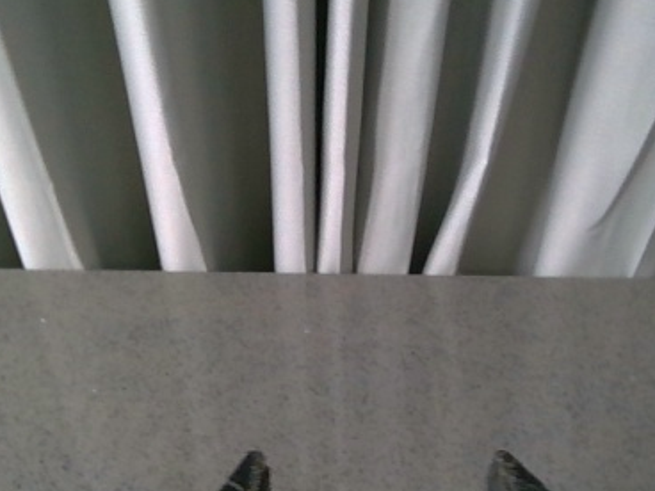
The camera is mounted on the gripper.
distance to the surface at (572,221) minus distance to the surface at (264,394): 9.2 centimetres
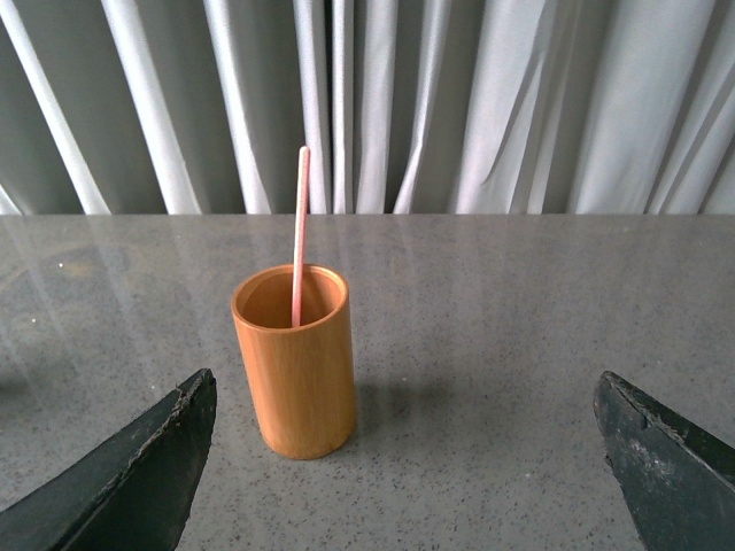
distance to the surface at (594,150) minus distance to the surface at (708,28): 10.9 centimetres
